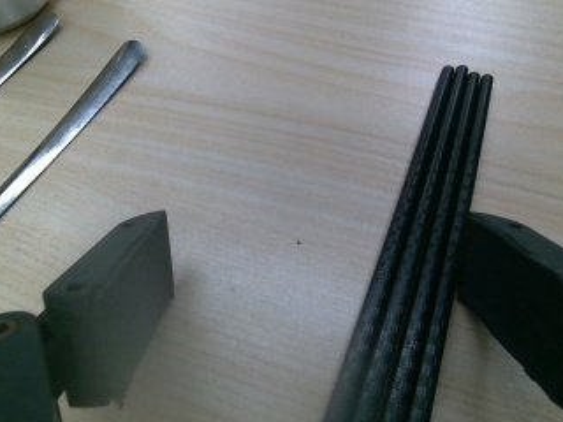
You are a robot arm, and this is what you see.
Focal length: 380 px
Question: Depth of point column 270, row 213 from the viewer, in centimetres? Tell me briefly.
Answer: Relative to the camera, point column 270, row 213 sits at a depth of 11.5 centimetres.

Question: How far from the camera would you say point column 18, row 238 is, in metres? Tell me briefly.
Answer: The camera is separated from point column 18, row 238 by 0.112 metres.

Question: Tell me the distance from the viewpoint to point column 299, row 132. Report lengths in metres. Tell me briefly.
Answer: The camera sees point column 299, row 132 at a depth of 0.130 metres.

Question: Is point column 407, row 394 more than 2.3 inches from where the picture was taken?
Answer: yes

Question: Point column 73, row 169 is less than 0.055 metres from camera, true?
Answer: no

